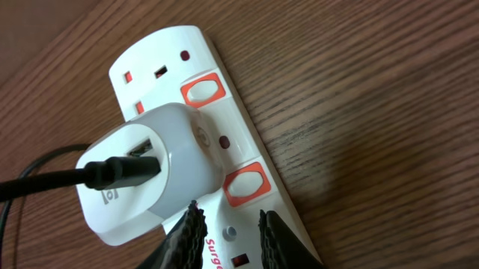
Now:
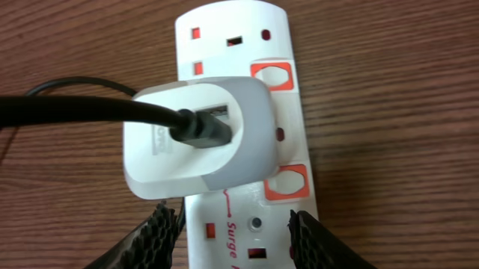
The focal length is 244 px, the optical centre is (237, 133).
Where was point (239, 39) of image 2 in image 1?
[164, 68]
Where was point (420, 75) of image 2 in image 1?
[343, 35]
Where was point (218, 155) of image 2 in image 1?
[155, 185]
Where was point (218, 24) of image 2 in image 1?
[142, 62]
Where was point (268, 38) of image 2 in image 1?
[188, 58]
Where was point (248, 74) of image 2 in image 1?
[179, 97]
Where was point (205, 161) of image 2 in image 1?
[146, 194]
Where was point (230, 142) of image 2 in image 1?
[160, 170]
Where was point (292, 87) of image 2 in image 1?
[224, 94]
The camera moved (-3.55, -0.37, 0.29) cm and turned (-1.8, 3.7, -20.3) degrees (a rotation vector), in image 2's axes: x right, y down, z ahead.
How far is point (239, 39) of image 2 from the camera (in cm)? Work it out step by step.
In image 1: (164, 68)
Lens distortion: small
With the camera's turn undone = (164, 68) rotated by (1.8, -3.7, 20.3) degrees = (175, 34)
Parallax in x = 175 − 239 = -64 px
Pixels from centre = 175 − 237 = -62 px
Depth = (focal length × move right − pixels from centre × move ahead) / parallax = (244 × (-3.55) − (-62) × 0.29) / (-64) = (-866.2 − (-17.98)) / (-64) = -848.22 / (-64) = 13.3 cm
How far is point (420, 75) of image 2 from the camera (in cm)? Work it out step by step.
In image 1: (343, 35)
Lens distortion: small
With the camera's turn undone = (343, 35) rotated by (1.8, -3.7, 20.3) degrees = (354, 69)
Parallax in x = 354 − 420 = -66 px
Pixels from centre = 354 − 237 = 117 px
Depth = (focal length × move right − pixels from centre × move ahead) / parallax = (244 × (-3.55) − 117 × 0.29) / (-66) = (-866.2 − 33.93) / (-66) = -900.13 / (-66) = 13.6 cm
